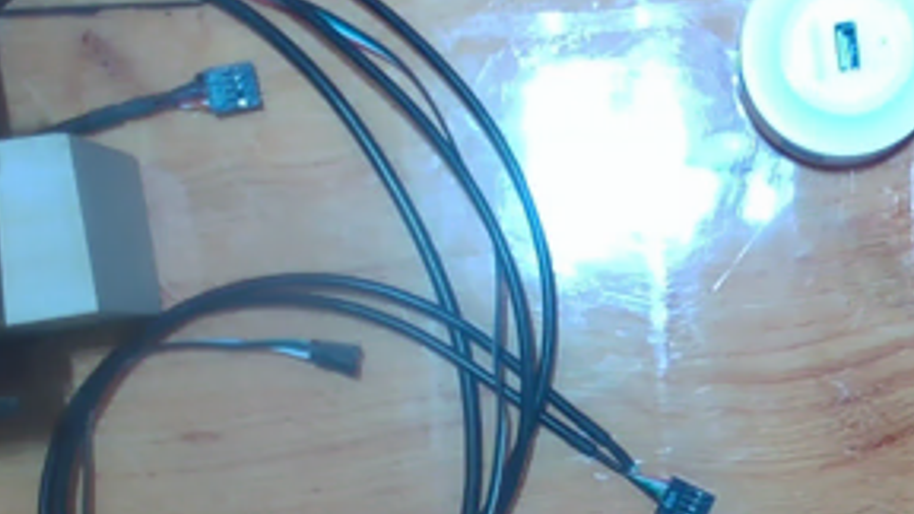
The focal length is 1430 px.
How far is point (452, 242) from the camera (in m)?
0.42
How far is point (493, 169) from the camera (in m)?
0.42
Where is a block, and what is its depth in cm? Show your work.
Location: (74, 249)
Opposite edges: (77, 138), (77, 325)
Span in pixels = 325 - 138 = 187 px
Physical span ≈ 5.0 cm
Distance from the camera = focal length * physical span / span in pixels = 1430 * 5.0 / 187 = 38.2 cm
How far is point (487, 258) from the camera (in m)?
0.42
